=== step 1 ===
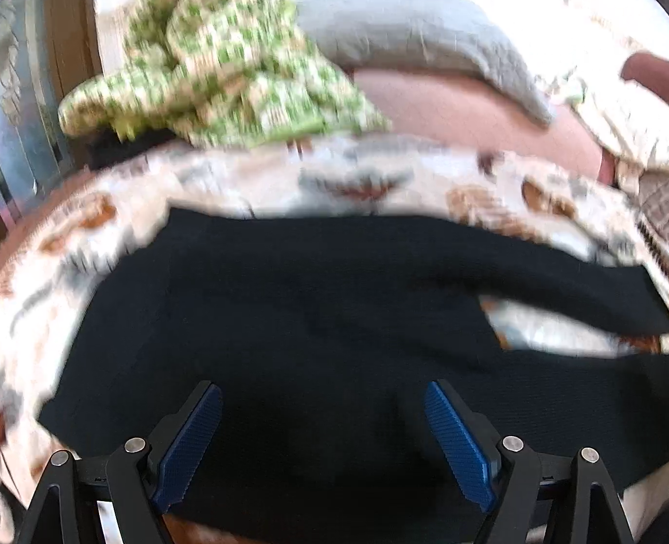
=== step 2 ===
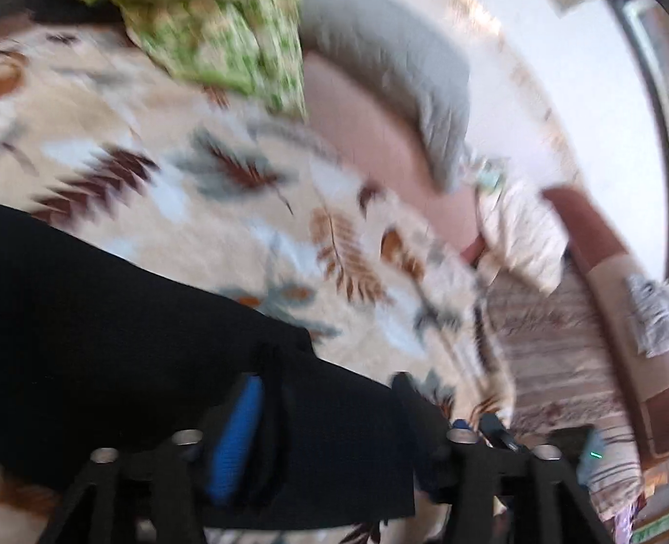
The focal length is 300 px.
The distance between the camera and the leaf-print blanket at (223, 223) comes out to 0.26 m.
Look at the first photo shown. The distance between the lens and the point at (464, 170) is 0.41 m.
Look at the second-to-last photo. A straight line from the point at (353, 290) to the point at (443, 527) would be 0.14 m long.
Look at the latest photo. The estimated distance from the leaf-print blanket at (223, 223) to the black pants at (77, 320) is 0.16 m.
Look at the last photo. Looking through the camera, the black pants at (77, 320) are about 0.12 m away.
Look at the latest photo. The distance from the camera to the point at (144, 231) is 0.20 m.
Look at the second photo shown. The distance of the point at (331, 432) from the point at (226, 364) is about 0.09 m.
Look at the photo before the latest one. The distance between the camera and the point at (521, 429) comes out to 0.12 m.
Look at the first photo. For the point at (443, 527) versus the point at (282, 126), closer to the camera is the point at (443, 527).
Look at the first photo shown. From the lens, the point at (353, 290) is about 0.18 m away.
